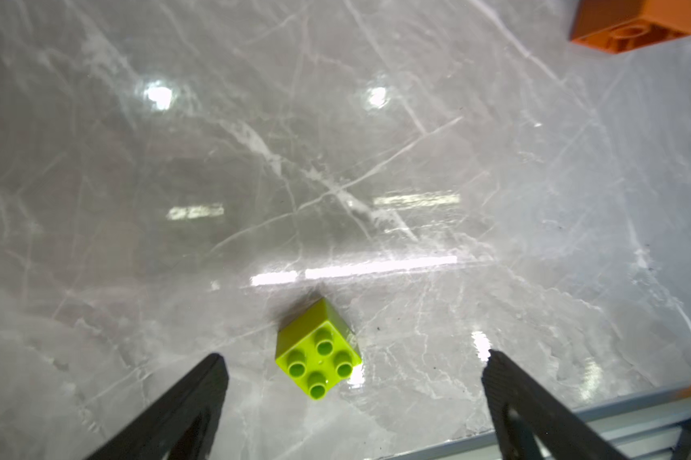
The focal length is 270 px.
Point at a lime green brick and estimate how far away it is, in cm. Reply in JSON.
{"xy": [318, 353], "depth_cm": 12.7}
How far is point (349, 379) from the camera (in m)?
0.163
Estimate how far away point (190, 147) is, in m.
0.116
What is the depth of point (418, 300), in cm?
15.9
